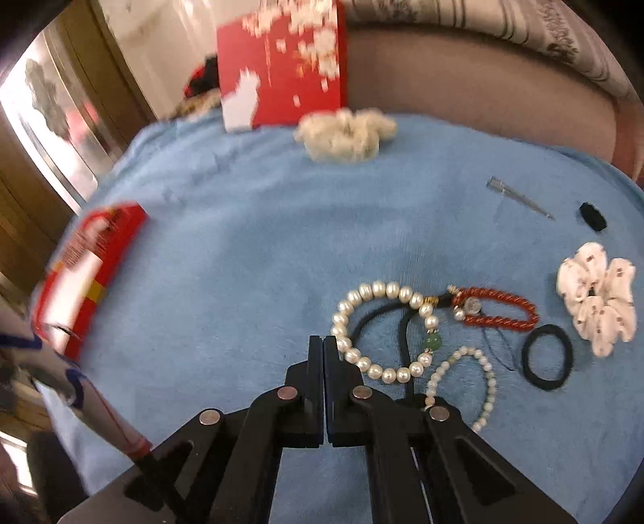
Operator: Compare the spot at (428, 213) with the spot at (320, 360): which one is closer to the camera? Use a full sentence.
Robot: For the spot at (428, 213) versus the spot at (320, 360), closer to the camera is the spot at (320, 360).
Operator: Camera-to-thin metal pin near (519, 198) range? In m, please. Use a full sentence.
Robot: From the lens, the thin metal pin near (519, 198) is about 0.185 m away.
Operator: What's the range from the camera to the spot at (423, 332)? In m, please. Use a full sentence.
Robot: The camera sees the spot at (423, 332) at a depth of 0.149 m.
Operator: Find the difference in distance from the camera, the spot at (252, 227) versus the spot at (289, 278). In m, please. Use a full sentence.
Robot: The range offset of the spot at (252, 227) beyond the spot at (289, 278) is 0.034 m.
